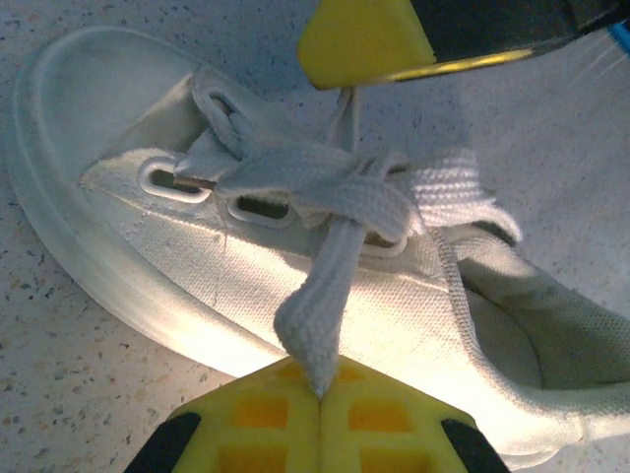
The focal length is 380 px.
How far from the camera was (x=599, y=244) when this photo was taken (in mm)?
281

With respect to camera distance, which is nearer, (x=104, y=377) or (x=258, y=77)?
(x=104, y=377)

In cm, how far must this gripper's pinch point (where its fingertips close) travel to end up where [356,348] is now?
2.6

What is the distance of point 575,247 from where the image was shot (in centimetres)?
26.9

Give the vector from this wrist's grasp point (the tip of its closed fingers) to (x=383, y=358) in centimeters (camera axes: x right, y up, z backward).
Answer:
(1.9, -0.2, -2.1)

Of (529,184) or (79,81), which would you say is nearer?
(79,81)

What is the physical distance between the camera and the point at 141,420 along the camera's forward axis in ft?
0.445

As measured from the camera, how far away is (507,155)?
0.283 m

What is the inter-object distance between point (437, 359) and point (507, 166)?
219mm

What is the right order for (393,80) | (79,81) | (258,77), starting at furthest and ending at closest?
1. (258,77)
2. (79,81)
3. (393,80)

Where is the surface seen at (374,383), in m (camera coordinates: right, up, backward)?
(0.012, -0.029, -0.074)

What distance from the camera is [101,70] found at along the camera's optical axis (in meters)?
0.127

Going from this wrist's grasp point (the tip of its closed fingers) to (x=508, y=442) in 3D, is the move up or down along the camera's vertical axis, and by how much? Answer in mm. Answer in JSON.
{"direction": "down", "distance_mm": 33}

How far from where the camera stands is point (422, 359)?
0.353 feet

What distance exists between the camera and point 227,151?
0.131 meters

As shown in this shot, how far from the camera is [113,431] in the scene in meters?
0.131

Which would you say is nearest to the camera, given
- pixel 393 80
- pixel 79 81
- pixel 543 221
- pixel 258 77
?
pixel 393 80

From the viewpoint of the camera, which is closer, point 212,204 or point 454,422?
point 454,422

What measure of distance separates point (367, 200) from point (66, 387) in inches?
4.85

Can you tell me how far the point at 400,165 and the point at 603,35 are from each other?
529mm

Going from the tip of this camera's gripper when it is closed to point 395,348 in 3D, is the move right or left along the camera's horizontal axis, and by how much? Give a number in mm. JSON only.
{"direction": "right", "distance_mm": 22}

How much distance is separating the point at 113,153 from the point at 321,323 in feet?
0.298

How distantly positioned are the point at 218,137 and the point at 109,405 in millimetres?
102

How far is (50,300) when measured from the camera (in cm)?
14.0

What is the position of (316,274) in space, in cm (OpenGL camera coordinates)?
(0.0, -0.8, -8.0)

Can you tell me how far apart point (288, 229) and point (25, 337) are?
0.103 meters

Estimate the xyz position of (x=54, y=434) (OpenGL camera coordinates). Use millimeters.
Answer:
(-86, -65, -125)
